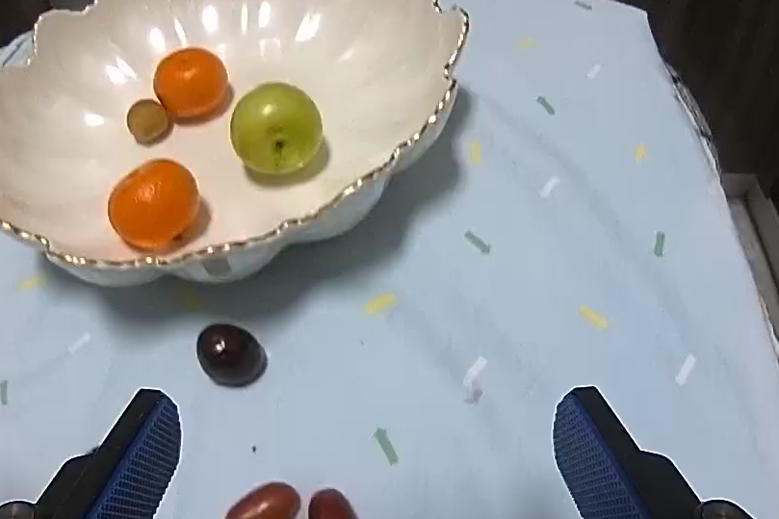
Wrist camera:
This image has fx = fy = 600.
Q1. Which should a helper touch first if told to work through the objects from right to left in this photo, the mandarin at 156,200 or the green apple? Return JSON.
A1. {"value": "the green apple"}

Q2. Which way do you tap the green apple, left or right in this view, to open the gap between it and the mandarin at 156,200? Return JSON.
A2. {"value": "right"}

